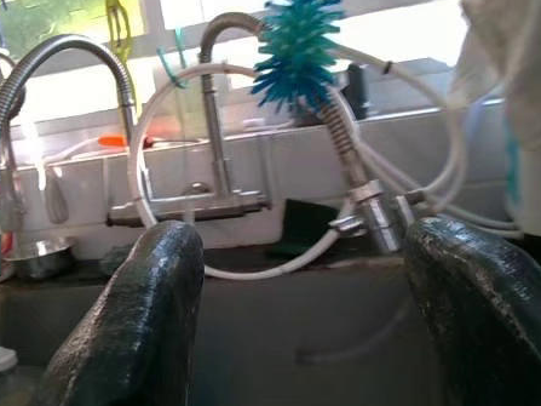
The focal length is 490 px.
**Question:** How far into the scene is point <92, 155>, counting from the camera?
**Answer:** 0.607 m

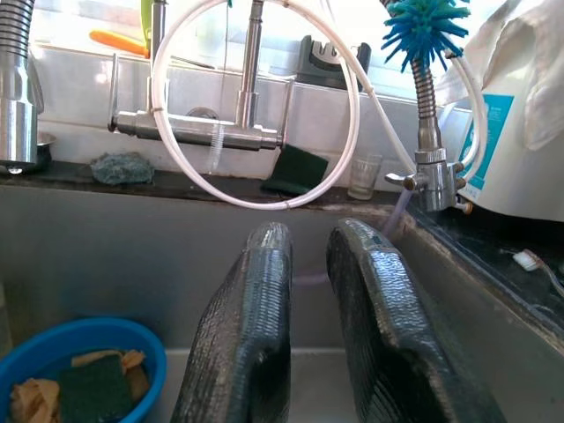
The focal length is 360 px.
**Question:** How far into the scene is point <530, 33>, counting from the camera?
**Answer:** 0.333 m

